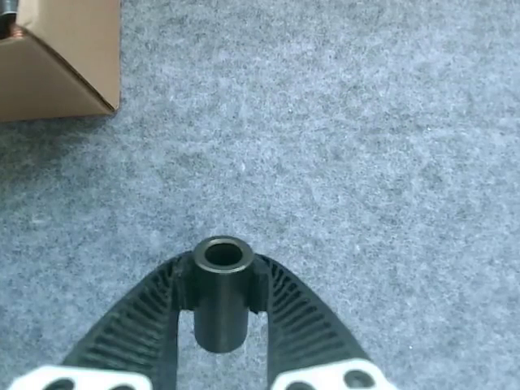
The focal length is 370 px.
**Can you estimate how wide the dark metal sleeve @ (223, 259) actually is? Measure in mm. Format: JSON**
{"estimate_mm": 15}

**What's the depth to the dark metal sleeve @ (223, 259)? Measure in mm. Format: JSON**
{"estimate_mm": 120}

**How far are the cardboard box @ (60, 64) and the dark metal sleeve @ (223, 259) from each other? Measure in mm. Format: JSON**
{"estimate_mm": 90}

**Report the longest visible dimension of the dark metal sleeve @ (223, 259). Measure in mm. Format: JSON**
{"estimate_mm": 37}

